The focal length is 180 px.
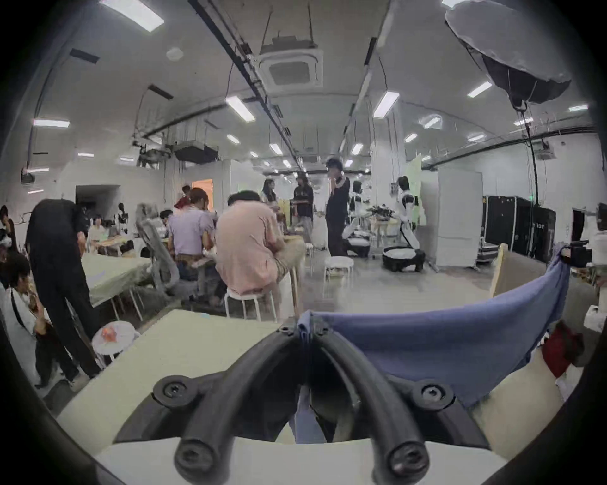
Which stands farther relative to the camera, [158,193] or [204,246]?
[158,193]

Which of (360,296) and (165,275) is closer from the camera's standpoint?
(165,275)

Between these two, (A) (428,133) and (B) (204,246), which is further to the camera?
(A) (428,133)

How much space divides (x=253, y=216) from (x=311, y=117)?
634.5 centimetres

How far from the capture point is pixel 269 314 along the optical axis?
140.4cm

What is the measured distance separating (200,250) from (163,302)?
82.0 centimetres

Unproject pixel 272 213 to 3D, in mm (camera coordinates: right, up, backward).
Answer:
(-215, 202, -1212)

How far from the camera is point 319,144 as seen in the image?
23.228 feet

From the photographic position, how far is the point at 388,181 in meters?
4.995

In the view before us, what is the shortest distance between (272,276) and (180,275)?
2.723 feet

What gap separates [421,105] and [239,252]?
752.8cm

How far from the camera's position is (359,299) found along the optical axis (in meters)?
1.945

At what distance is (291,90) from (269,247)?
563.1 cm

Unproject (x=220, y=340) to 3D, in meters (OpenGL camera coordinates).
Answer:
(-0.354, -0.414, -0.636)

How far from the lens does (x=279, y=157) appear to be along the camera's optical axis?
22.662 ft

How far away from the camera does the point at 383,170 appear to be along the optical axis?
16.353ft

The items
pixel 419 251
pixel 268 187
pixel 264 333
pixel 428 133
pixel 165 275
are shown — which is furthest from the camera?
pixel 428 133

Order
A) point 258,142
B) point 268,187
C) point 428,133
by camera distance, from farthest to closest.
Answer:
point 258,142
point 428,133
point 268,187

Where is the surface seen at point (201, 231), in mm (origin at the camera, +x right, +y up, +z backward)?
(-822, 91, -1292)

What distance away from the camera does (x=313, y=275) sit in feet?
8.898

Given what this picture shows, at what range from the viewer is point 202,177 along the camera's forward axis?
5.599 meters

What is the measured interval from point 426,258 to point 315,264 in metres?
2.075

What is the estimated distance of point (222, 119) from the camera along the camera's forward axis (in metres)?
4.959
